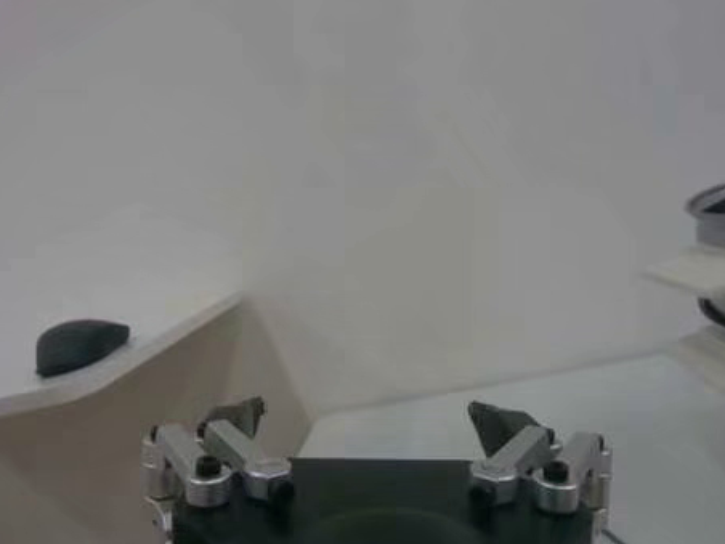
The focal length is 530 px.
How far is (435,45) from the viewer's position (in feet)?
2.104

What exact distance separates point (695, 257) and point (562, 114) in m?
0.357

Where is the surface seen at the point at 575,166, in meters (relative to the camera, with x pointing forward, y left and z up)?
(0.648, -0.256, 0.127)

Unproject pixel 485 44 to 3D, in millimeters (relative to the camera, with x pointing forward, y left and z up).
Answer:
(634, -144, 268)

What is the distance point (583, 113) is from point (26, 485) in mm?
1020

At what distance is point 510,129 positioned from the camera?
64.9cm

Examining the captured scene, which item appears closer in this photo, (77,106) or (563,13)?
(563,13)

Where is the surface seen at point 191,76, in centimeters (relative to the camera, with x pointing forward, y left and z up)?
(68.6, 22.3, 25.4)

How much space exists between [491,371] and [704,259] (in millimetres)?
410

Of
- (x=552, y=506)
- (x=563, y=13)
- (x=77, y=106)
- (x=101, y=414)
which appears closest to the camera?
(x=552, y=506)

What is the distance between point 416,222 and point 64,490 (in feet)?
2.391

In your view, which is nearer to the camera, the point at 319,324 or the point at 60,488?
the point at 319,324

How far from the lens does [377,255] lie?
0.699 metres

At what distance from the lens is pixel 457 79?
2.117 feet

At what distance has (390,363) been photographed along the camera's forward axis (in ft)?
2.378

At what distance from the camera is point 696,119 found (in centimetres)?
62.5

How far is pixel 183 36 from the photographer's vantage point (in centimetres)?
67.7

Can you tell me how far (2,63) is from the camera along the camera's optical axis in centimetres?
71.6

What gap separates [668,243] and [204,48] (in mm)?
626

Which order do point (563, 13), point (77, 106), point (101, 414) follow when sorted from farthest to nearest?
point (101, 414)
point (77, 106)
point (563, 13)

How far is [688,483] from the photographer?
403mm

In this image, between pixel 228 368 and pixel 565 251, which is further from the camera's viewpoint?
pixel 228 368

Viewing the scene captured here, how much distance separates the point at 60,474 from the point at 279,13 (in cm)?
78.9
